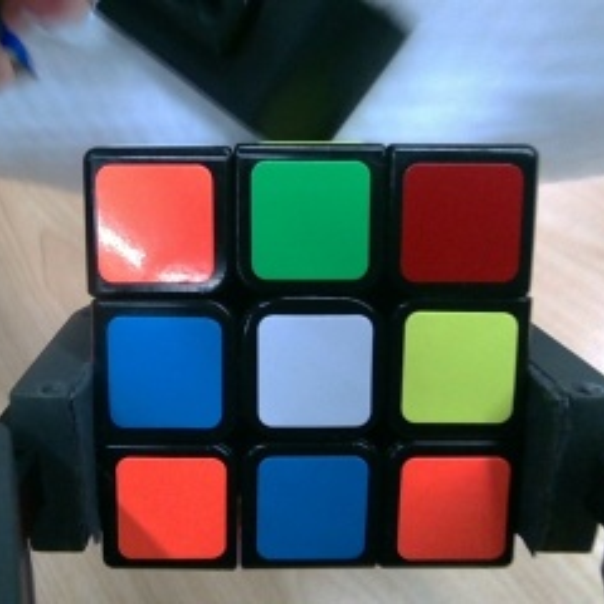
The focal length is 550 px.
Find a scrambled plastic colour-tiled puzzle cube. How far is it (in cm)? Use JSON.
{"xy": [308, 270], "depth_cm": 7.4}
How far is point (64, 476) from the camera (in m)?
0.07
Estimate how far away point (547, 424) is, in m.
0.07
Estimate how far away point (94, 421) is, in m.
0.08
